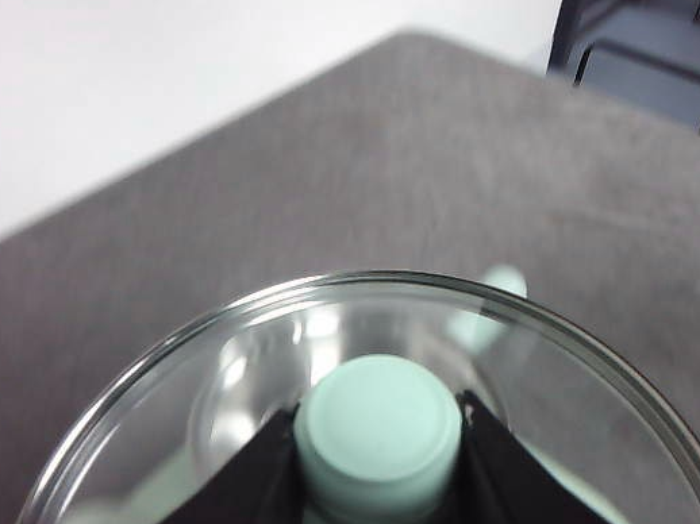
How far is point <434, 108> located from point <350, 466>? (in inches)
27.5
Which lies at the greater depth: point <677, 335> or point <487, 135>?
point <487, 135>
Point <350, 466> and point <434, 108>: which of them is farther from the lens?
point <434, 108>
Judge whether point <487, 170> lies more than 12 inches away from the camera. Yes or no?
yes
